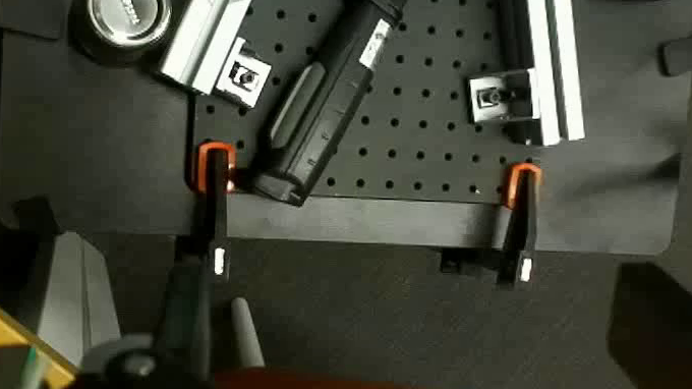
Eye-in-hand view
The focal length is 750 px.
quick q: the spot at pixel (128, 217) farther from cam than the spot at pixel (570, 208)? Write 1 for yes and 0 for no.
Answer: 0
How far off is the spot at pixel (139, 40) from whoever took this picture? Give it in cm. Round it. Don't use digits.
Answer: forty-nine centimetres
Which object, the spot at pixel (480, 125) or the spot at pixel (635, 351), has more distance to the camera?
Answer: the spot at pixel (480, 125)
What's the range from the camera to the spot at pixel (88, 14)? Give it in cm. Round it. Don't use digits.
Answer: forty-eight centimetres
